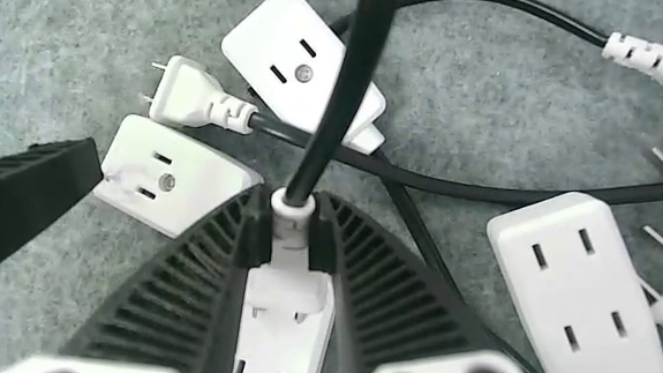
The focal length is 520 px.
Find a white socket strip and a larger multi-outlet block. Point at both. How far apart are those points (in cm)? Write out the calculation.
White socket strip: at (280, 330), depth ≈ 14.9 cm
Larger multi-outlet block: at (581, 291), depth ≈ 13.3 cm
Difference across the image ≈ 8.0 cm
Depth difference = 14.9 - 13.3 = 1.6 cm
Straight-line distance = √(difference across the image² + depth difference²) = √(8.0² + 1.6²) = 8.2 cm
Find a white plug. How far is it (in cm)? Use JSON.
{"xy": [289, 206], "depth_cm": 12.1}
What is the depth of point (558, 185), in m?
0.160
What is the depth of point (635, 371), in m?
0.131
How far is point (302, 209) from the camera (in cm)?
12.1
